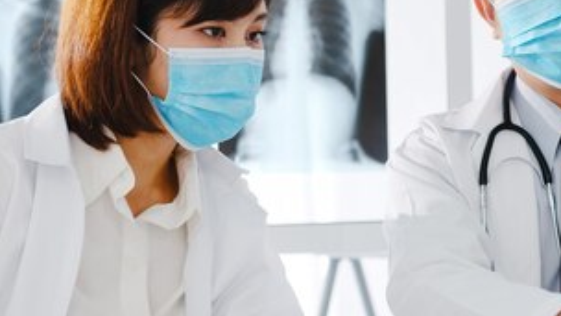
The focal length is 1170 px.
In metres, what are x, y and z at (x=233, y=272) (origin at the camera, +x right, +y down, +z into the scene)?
(-0.06, 0.15, 1.56)

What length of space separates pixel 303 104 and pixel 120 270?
1.46 metres

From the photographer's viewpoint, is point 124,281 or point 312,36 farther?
point 312,36

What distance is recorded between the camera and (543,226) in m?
1.57

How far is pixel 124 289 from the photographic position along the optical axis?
148 cm

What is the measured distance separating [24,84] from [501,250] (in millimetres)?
1551

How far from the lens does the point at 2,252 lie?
1.39m

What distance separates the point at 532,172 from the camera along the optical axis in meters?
1.58

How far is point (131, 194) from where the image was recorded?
5.11 ft

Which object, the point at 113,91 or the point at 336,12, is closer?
the point at 113,91

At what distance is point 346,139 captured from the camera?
2.90 metres

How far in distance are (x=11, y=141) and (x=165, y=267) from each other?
0.82 ft

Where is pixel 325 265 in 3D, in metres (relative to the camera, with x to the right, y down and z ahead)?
(0.12, 0.28, 3.05)

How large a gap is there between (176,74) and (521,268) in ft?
1.73

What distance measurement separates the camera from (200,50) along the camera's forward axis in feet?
5.15

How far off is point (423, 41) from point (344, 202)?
0.44m

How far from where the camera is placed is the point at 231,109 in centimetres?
162

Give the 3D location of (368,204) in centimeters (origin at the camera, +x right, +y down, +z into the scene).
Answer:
(22, 11, 288)

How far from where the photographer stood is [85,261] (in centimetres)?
148

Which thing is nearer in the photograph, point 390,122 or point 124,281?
point 124,281

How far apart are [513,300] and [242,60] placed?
0.55 meters
